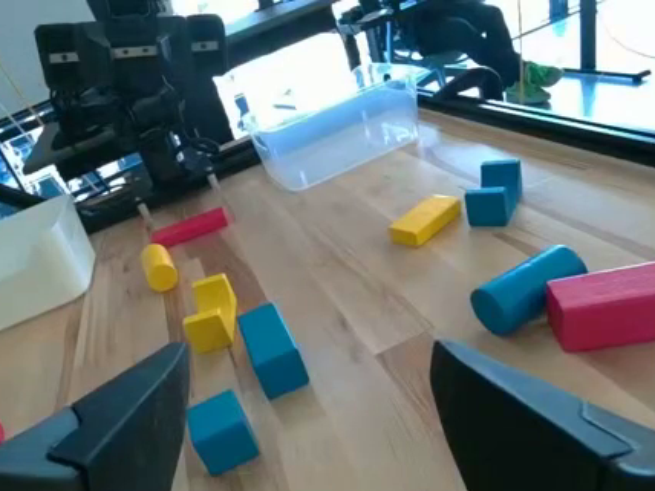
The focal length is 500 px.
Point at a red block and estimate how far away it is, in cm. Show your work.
Position in the image: (620, 306)
Endpoints: (618, 269), (628, 344)
Apparent size = √((628 - 618)² + (344 - 269)²) = 76 px
True size ≈ 4.0 cm
Distance = focal length · true size / apparent size = 500 · 4.0 / 76 = 26.3 cm
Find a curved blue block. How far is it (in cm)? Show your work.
Position in the image: (508, 297)
Endpoints: (480, 319), (578, 256)
Apparent size = √((578 - 480)² + (319 - 256)²) = 117 px
True size ≈ 6.9 cm
Distance = focal length · true size / apparent size = 500 · 6.9 / 117 = 29.5 cm
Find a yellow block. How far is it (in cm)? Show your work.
Position in the image: (433, 213)
Endpoints: (395, 242), (456, 198)
Apparent size = √((456 - 395)² + (242 - 198)²) = 75 px
True size ≈ 6.6 cm
Distance = focal length · true size / apparent size = 500 · 6.6 / 75 = 44.0 cm
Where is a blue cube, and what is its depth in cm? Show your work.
Position in the image: (222, 438)
Endpoints: (205, 401), (236, 465)
Apparent size = √((236 - 205)² + (465 - 401)²) = 71 px
True size ≈ 4.0 cm
Distance = focal length · true size / apparent size = 500 · 4.0 / 71 = 28.2 cm
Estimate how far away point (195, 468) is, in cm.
29.3
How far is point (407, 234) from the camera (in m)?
0.412
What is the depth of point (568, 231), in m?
0.363
